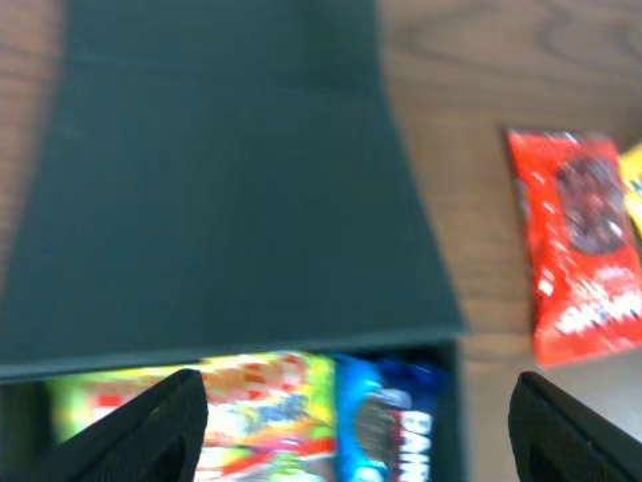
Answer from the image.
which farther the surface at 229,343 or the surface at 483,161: the surface at 483,161
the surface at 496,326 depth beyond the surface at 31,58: 5.3 cm
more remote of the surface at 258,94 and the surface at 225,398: the surface at 258,94
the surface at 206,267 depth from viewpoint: 19.8 cm
